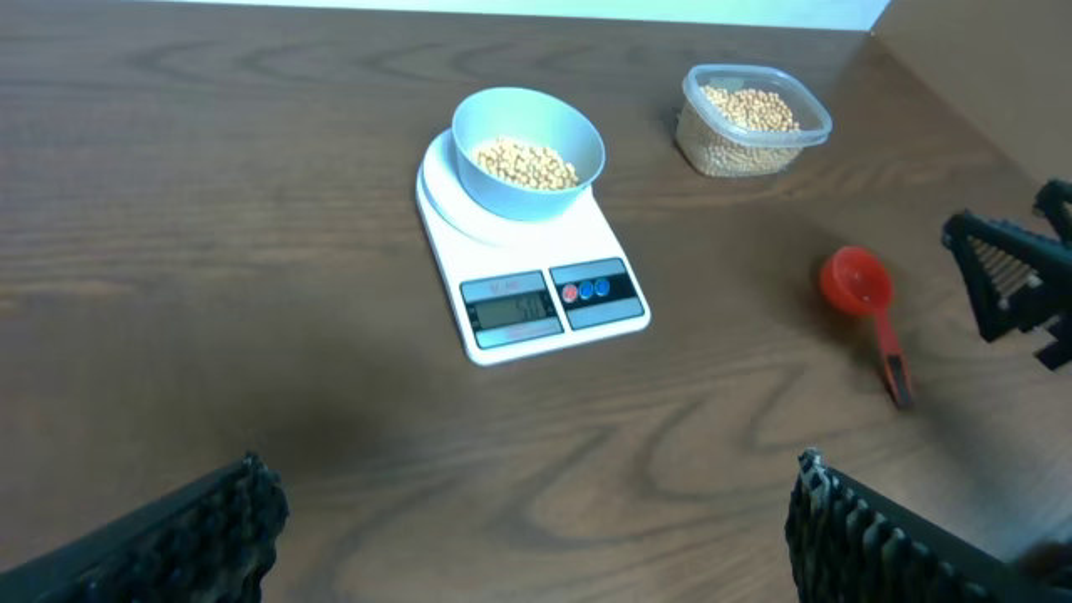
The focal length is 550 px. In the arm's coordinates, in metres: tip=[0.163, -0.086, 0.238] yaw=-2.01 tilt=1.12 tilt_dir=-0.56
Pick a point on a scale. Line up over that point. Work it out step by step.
Scale: at (545, 293)
Where the gripper would land: below the image
Offset right in the image: about 0.060 m
Offset up in the image: about 0.224 m
Image right, in the arm's axes = (cos(yaw), sin(yaw)) = (cos(-2.01), sin(-2.01)) = (-0.425, -0.905)
Image up, in the arm's axes = (-sin(yaw), cos(yaw)) = (0.905, -0.425)
Move = offset right * image right + offset up * image up = 0.060 * (-0.425, -0.905) + 0.224 * (0.905, -0.425) = (0.177, -0.149) m
New position = tip + move = (0.163, -0.086) + (0.177, -0.149) = (0.340, -0.235) m
Length of the move = sqrt(0.177^2 + (-0.149)^2) = 0.231 m
Lined up before the move (within 0.02 m)? 0.231 >= 0.02, so no
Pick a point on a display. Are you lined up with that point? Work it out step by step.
Display: at (508, 310)
Where the gripper would land: below the image
Offset right in the image: about 0.032 m
Offset up in the image: about 0.204 m
Image right, in the arm's axes = (cos(yaw), sin(yaw)) = (cos(-2.01), sin(-2.01)) = (-0.425, -0.905)
Image up, in the arm's axes = (-sin(yaw), cos(yaw)) = (0.905, -0.425)
Move = offset right * image right + offset up * image up = 0.032 * (-0.425, -0.905) + 0.204 * (0.905, -0.425) = (0.171, -0.116) m
New position = tip + move = (0.163, -0.086) + (0.171, -0.116) = (0.334, -0.202) m
Length of the move = sqrt(0.171^2 + (-0.116)^2) = 0.207 m
Lined up (within 0.02 m)? 0.207 >= 0.02, so no
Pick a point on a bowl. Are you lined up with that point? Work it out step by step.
Bowl: at (520, 114)
Where the gripper would land: below the image
Offset right in the image: about 0.024 m
Offset up in the image: about 0.365 m
Image right, in the arm's axes = (cos(yaw), sin(yaw)) = (cos(-2.01), sin(-2.01)) = (-0.425, -0.905)
Image up, in the arm's axes = (-sin(yaw), cos(yaw)) = (0.905, -0.425)
Move = offset right * image right + offset up * image up = 0.024 * (-0.425, -0.905) + 0.365 * (0.905, -0.425) = (0.320, -0.177) m
New position = tip + move = (0.163, -0.086) + (0.320, -0.177) = (0.483, -0.263) m
Length of the move = sqrt(0.320^2 + (-0.177)^2) = 0.366 m
Lined up (within 0.02 m)? 0.366 >= 0.02, so no
